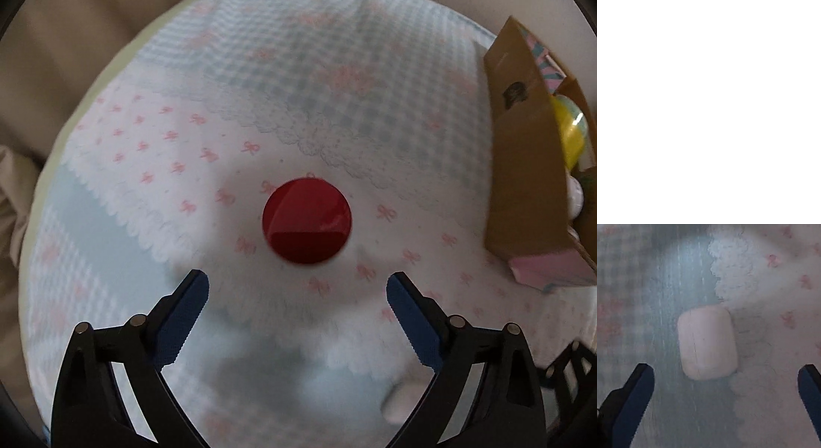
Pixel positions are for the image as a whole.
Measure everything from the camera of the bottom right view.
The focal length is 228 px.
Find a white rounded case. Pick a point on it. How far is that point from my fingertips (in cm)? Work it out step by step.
Where the fingertips would meet: at (726, 371), depth ≈ 12.9 cm
White rounded case: at (707, 347), depth ≈ 18.2 cm
Ahead = object depth − fingertip depth = 18.2 − 12.9 = 5.3 cm
Right of the fingertips ≈ -1.5 cm
Down from the fingertips ≈ -0.5 cm
Straight-line distance = √(ahead² + right² + down²) = √(5.3² + (-1.5)² + (-0.5)²) = 5.5 cm
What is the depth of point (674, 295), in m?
0.199
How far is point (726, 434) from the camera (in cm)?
16.5
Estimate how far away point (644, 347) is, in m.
0.187
